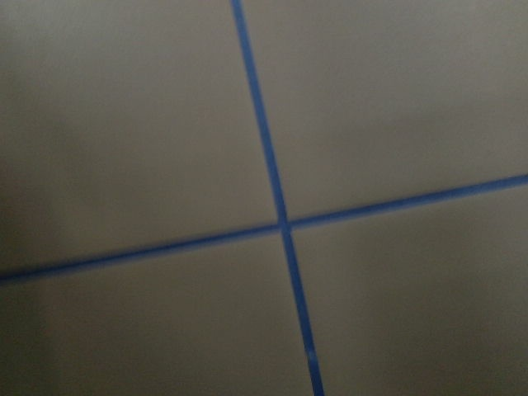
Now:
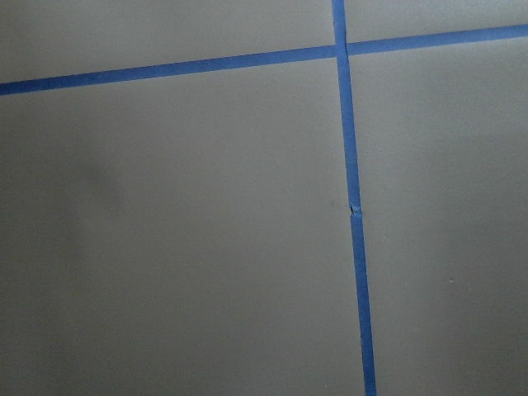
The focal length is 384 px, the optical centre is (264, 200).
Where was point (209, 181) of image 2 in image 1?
[182, 347]
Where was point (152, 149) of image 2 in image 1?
[131, 324]
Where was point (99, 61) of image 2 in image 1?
[81, 254]
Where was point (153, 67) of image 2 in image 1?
[126, 255]
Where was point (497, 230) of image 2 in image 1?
[438, 369]
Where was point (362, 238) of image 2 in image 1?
[320, 386]
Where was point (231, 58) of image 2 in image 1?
[192, 242]
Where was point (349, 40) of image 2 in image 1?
[289, 220]
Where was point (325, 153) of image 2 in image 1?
[280, 315]
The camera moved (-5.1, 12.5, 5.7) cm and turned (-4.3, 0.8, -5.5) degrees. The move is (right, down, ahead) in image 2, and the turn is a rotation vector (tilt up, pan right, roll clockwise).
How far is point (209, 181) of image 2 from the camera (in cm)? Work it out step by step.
Same point in image 1: (182, 347)
Lens distortion: small
With the camera's turn undone = (182, 347) rotated by (4.3, -0.8, 5.5) degrees = (166, 307)
Parallax in y = 307 - 181 = 126 px
Pixels from centre = 307 - 200 = 107 px
Depth = (focal length * move down - pixels from centre * move ahead) / parallax = (384 * 12.5 - 107 * 5.7) / 126 = (4800 - 609.9) / 126 = 4190.1 / 126 = 33.3 cm
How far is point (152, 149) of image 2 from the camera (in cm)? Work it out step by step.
Same point in image 1: (131, 324)
Lens distortion: small
With the camera's turn undone = (131, 324) rotated by (4.3, -0.8, 5.5) degrees = (118, 280)
Parallax in y = 280 - 149 = 131 px
Pixels from centre = 280 - 200 = 80 px
Depth = (focal length * move down - pixels from centre * move ahead) / parallax = (384 * 12.5 - 80 * 5.7) / 131 = (4800 - 456) / 131 = 4344 / 131 = 33.2 cm
